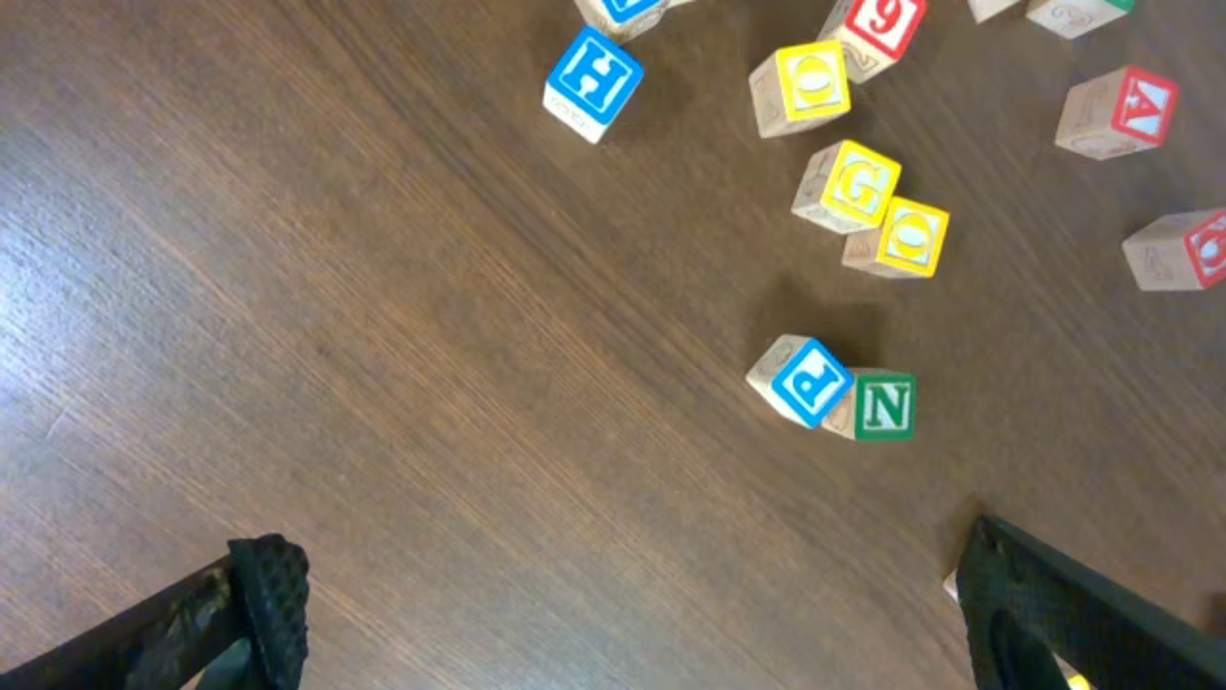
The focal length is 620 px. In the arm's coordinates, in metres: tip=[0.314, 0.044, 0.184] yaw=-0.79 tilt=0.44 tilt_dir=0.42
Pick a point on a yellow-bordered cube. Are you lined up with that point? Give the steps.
Yellow-bordered cube: pixel (849, 183)
Where the gripper would land: (543, 398)
Gap right in the picture ≈ 0.132 m
Gap up in the picture ≈ 0.097 m
Picture right, in the arm's axes = (cos(yaw), sin(yaw)) = (cos(-0.79), sin(-0.79)) = (0.704, -0.710)
Picture up, in the arm's axes = (-sin(yaw), cos(yaw)) = (0.710, 0.704)
Move = gap right × picture right + gap up × picture up = 0.132 × (0.704, -0.710) + 0.097 × (0.710, 0.704) = (0.162, -0.025) m
Goal = tip + move = (0.314, 0.044) + (0.162, -0.025) = (0.476, 0.019) m
Length of the move = √(0.162² + (-0.025)²) = 0.164 m
Lined up (within 0.02 m)? 0.164 ≥ 0.02, so no
